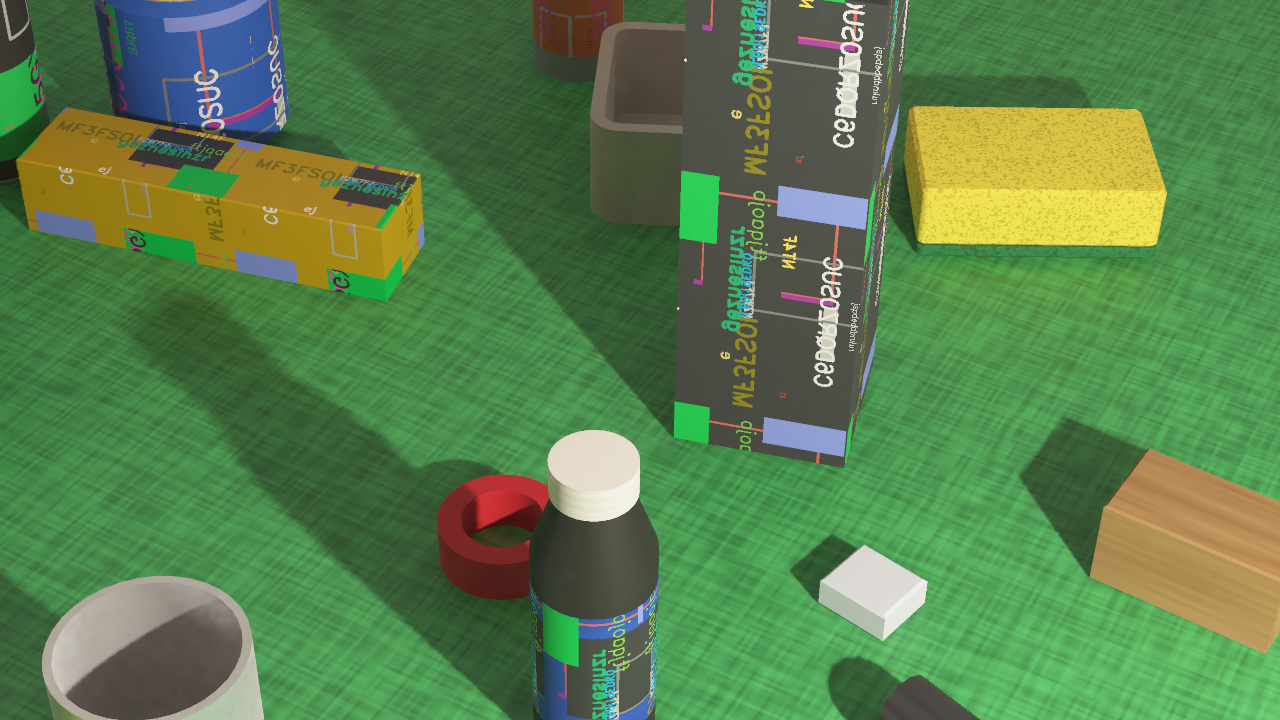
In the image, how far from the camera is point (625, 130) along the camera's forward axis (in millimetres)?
994

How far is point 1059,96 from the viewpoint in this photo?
111.7 cm

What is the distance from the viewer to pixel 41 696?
0.795 m

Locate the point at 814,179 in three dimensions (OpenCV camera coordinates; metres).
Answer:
(0.065, -0.067, 0.810)

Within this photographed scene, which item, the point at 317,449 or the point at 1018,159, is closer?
the point at 317,449

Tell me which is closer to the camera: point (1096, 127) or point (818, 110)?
point (818, 110)

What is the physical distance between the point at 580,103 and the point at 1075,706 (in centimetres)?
44.4

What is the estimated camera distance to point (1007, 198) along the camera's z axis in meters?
0.988

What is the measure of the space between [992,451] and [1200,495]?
0.102 metres

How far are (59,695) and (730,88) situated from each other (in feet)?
1.038

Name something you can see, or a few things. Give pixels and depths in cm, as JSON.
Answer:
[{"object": "box", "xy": [224, 202], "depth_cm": 96.9}]

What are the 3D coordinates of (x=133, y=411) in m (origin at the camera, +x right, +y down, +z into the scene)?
(-0.213, 0.022, 0.918)

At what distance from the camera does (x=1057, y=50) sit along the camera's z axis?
115.2 cm

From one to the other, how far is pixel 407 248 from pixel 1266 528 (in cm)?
39.8

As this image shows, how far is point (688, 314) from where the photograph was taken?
2.839ft

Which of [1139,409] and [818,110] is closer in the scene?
[818,110]

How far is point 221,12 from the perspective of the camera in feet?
3.303

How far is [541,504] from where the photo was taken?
849 millimetres
